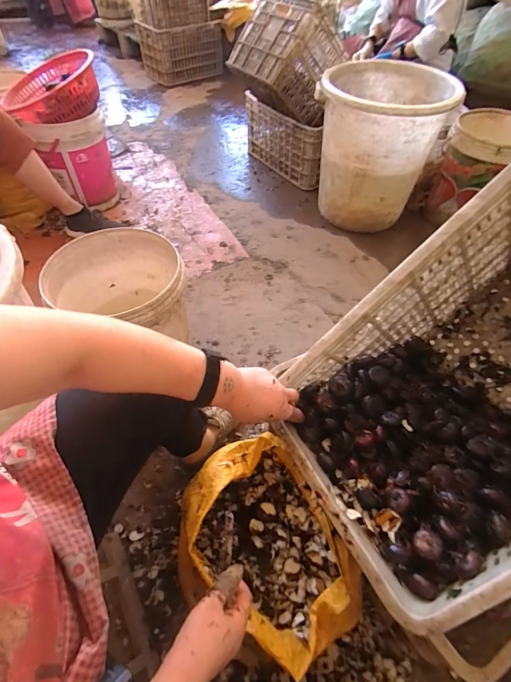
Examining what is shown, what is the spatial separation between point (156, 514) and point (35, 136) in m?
1.419

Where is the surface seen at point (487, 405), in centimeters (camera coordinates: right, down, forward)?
(42.8, 11.9, 65.5)

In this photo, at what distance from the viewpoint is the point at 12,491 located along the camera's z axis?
1.362ft

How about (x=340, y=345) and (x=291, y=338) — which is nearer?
(x=340, y=345)

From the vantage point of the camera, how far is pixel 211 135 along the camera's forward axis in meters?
2.080

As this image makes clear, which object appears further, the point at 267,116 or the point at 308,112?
the point at 267,116

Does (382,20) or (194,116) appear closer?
(382,20)

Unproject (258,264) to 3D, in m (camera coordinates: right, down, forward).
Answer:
(0.013, -0.292, 1.359)

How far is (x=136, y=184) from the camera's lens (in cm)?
173.9

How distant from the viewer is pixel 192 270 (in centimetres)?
133.3

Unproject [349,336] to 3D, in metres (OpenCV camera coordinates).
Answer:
(0.147, -0.007, 0.556)

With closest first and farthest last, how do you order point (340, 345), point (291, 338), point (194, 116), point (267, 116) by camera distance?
point (340, 345)
point (291, 338)
point (267, 116)
point (194, 116)

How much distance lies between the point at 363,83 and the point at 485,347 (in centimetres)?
124.4

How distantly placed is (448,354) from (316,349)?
341 mm

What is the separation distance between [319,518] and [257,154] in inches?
72.15

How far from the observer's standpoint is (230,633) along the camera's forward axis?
0.388 metres

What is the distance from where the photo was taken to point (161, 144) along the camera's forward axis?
203.0 cm

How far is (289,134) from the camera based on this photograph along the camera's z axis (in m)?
1.608

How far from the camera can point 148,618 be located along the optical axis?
0.698m

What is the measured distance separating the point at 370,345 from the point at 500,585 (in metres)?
0.363

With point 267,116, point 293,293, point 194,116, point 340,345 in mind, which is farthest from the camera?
point 194,116

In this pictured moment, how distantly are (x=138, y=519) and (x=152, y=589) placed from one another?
14.2cm

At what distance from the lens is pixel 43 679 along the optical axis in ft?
1.059
